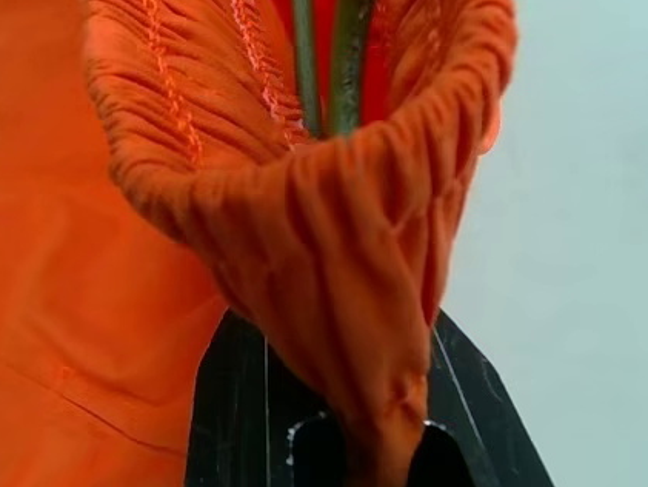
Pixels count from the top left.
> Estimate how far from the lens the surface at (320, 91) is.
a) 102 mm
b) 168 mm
a
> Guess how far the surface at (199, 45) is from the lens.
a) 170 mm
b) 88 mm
b
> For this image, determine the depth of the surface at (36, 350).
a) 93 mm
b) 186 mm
b
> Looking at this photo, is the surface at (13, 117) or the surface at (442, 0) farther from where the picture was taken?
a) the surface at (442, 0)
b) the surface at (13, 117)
b
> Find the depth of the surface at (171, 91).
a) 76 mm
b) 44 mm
a
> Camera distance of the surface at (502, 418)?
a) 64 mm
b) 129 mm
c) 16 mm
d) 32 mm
a
